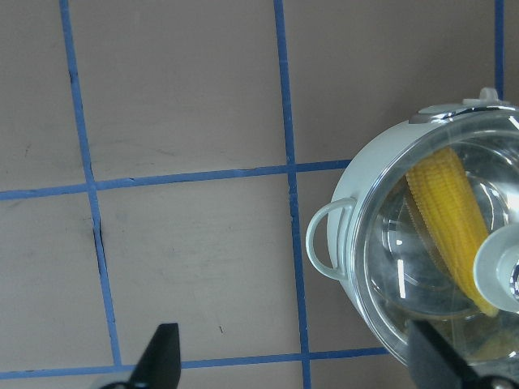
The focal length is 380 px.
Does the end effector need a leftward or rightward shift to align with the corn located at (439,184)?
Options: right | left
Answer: right
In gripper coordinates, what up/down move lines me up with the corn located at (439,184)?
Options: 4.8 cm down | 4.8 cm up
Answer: 4.8 cm up
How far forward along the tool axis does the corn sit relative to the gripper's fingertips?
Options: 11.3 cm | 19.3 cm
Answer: 19.3 cm
